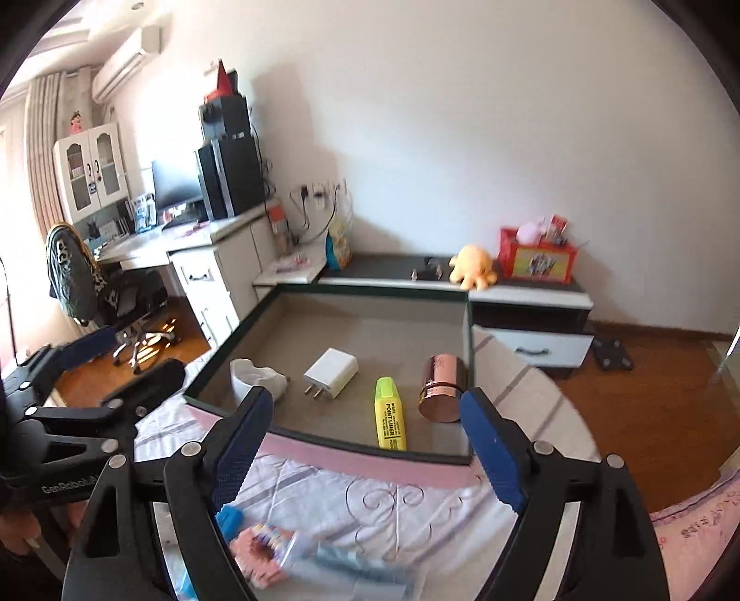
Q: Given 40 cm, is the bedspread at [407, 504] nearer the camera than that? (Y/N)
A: Y
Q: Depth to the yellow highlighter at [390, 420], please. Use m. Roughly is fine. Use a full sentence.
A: Seen from the camera, the yellow highlighter at [390, 420] lies at a depth of 0.25 m.
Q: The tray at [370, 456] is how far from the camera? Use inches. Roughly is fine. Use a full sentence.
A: The depth of the tray at [370, 456] is 8 in.
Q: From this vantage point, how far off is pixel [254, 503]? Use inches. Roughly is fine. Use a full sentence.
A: In camera coordinates, pixel [254, 503] has a depth of 8 in.
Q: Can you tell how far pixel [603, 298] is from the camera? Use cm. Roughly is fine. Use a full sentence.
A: In camera coordinates, pixel [603, 298] has a depth of 121 cm.
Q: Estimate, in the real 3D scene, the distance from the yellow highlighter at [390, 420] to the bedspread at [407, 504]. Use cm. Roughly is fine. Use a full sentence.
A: Taking depth into account, the yellow highlighter at [390, 420] and the bedspread at [407, 504] are 8 cm apart.
